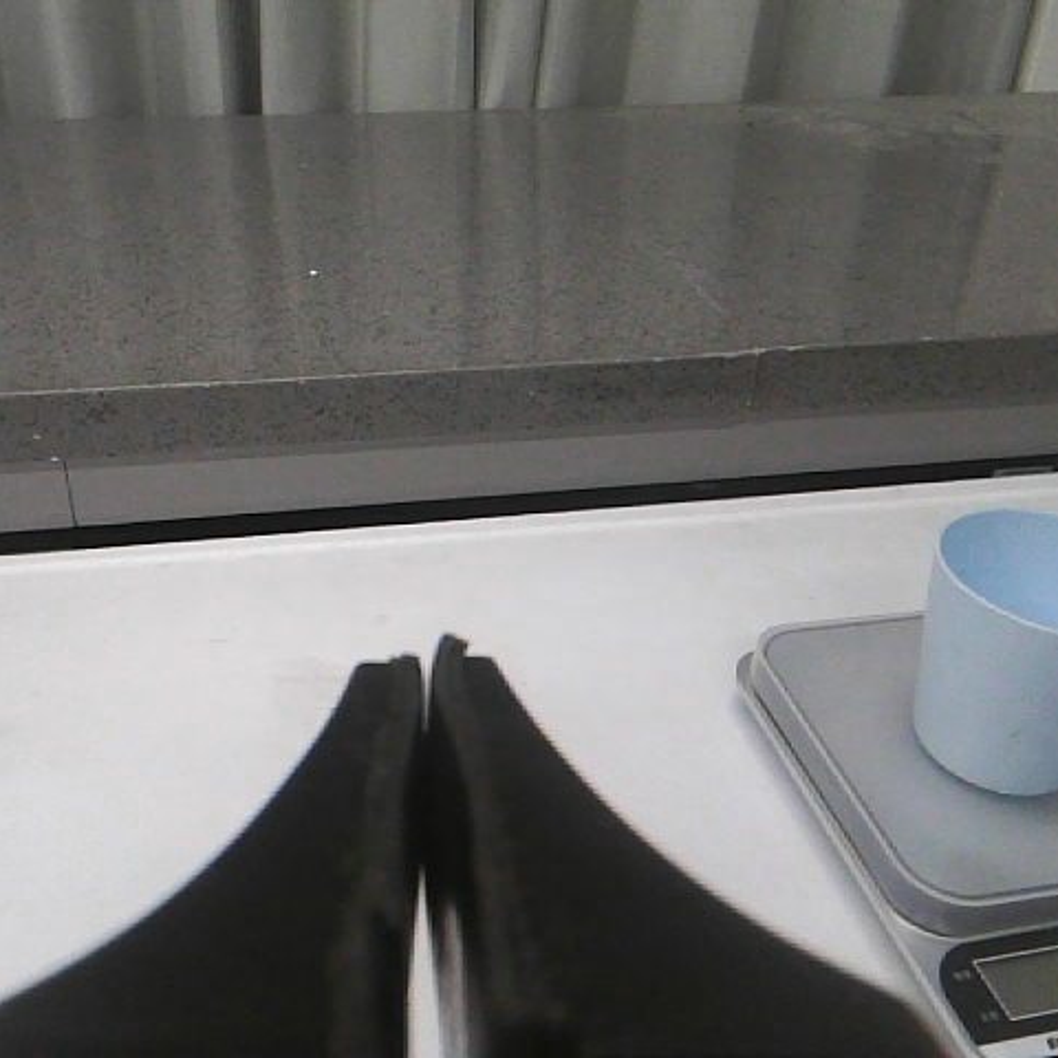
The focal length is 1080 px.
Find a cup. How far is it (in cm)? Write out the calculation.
Pixel: (1021, 682)
Edge pixels: (1009, 792), (1041, 511)
Span in the image = sqrt((1041 - 1009)^2 + (792 - 511)^2) = 283 px
Real span: about 10.1 cm
Distance from the camera = focal length * real span / span in the image = 1080 * 10.1 / 283 = 38.5 cm
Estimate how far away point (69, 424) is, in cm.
54.7
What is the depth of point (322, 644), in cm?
51.9
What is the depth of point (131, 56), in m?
1.080
